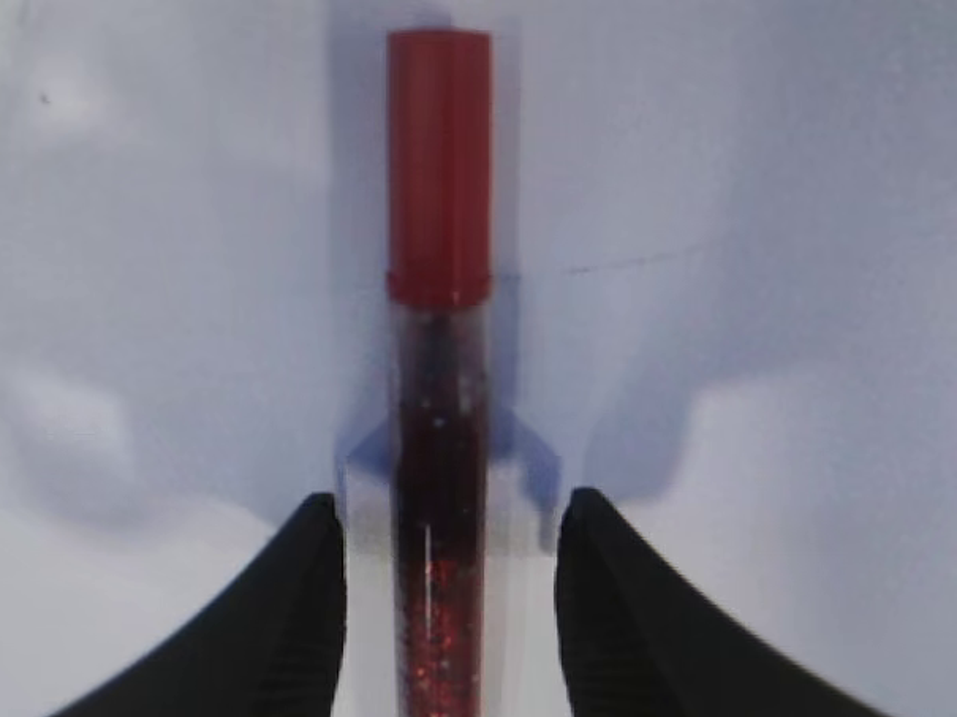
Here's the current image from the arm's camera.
camera image wise should i go up or down to be aiming at the red glue pen at pixel (x=438, y=67)
A) up
B) down
A) up
How far does the red glue pen at pixel (x=438, y=67) lie from the point of view of this shot?
A) 2.3 in
B) 3.5 in
B) 3.5 in
